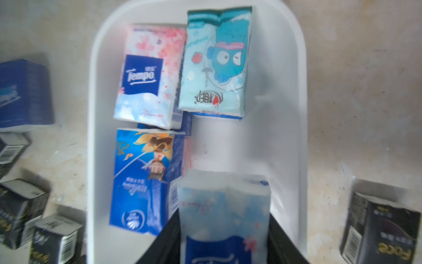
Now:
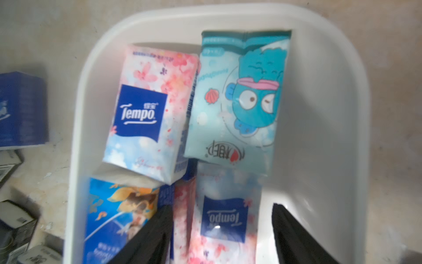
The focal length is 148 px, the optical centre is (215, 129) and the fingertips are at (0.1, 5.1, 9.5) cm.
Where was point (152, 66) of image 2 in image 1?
[150, 38]
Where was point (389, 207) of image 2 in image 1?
[342, 148]
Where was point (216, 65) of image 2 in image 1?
[199, 35]
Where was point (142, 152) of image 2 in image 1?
[146, 105]
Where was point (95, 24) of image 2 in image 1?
[91, 15]
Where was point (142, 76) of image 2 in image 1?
[142, 46]
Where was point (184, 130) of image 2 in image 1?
[178, 88]
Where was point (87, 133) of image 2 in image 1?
[101, 95]
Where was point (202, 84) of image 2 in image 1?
[189, 50]
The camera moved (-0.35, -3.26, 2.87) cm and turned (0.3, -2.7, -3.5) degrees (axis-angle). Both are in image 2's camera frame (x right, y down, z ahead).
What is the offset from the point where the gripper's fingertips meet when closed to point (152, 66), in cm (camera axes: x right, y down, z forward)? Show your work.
In image 1: (150, 38)
Lens distortion: small, but non-square pixels can throw off triangulation
Depth by eye ≈ 8.8 cm
Right of the camera ≈ -3.8 cm
Down from the camera ≈ -3.5 cm
From the fingertips = (right, down, depth) - fingertips = (-3.8, -3.5, 8.8) - (0.1, 5.1, 9.5) = (-3.9, -8.6, -0.7) cm
Between the fingers? no
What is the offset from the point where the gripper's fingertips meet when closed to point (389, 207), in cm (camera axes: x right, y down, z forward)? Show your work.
In image 1: (342, 148)
Lens distortion: small
Corrected for the turn = (342, 148) rotated by (-0.3, 2.7, 3.5) degrees = (353, 158)
Parallax in y = 158 - 207 = -49 px
Pixels from centre = 158 - 129 = 29 px
Depth = (focal length * move down - pixels from centre * move ahead) / parallax = (148 * (-3.26) - 29 * 2.87) / (-49) = (-482.48 - 83.23) / (-49) = -565.71 / (-49) = 11.5 cm
Right of the camera ≈ 13.6 cm
Down from the camera ≈ 5.7 cm
From the fingertips = (right, down, depth) - fingertips = (13.6, 5.7, 11.5) - (0.1, 5.1, 9.5) = (13.5, 0.6, 2.0) cm
Between the fingers? no
